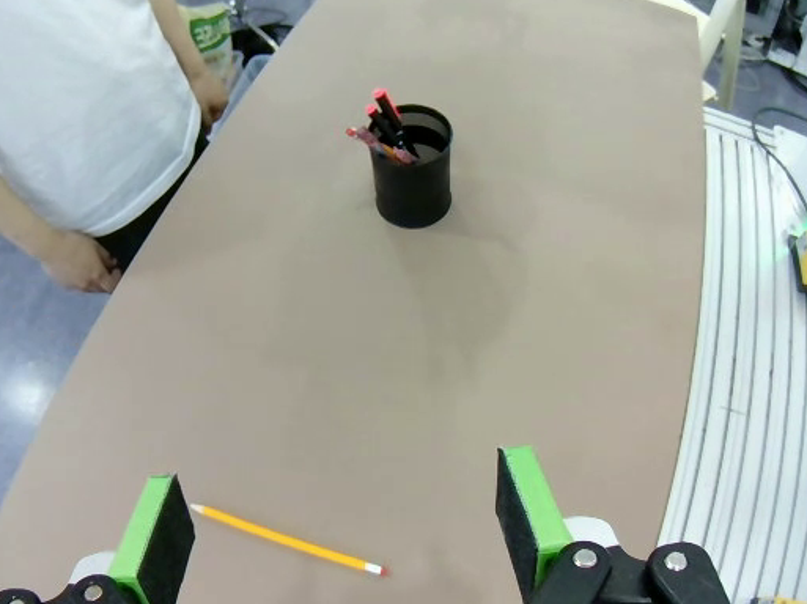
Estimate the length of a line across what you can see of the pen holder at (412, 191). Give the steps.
Actual size: about 12.5 cm
Edge pixels: (409, 227), (412, 106)
Size in the image = sqrt((412 - 409)^2 + (227 - 106)^2) = 121 px
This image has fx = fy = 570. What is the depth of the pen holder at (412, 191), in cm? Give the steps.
Depth = focal length * actual size / size in the image = 570 * 12.5 / 121 = 58.9 cm
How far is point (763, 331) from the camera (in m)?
0.600
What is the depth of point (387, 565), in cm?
44.4
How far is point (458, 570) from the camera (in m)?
0.433
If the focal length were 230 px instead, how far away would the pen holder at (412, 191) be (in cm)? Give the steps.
Depth = focal length * actual size / size in the image = 230 * 12.5 / 121 = 23.8 cm
